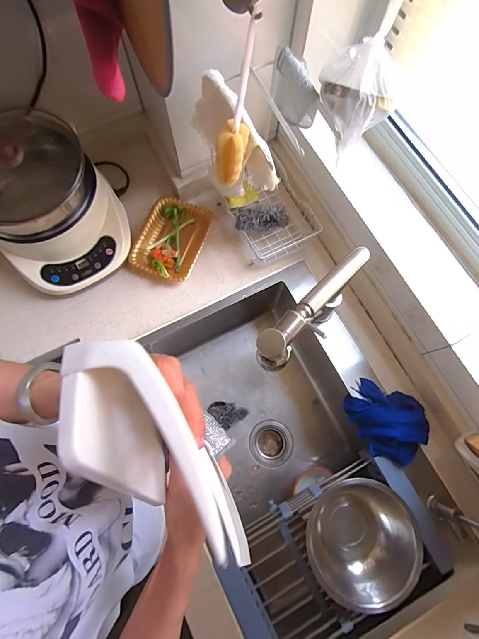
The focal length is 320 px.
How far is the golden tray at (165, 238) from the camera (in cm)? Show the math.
Endpoints: (187, 202), (152, 278)
Real span ~ 19.0 cm
Span in pixels = sqrt((187 - 152)**2 + (278 - 202)**2) = 84 px
Distance = focal length * real span / span in pixels = 320 * 19.0 / 84 = 72.4 cm
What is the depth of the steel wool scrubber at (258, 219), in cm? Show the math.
Endpoints: (234, 215), (288, 218)
Real span ~ 11.5 cm
Span in pixels = sqrt((288 - 234)**2 + (218 - 215)**2) = 54 px
Distance = focal length * real span / span in pixels = 320 * 11.5 / 54 = 68.1 cm
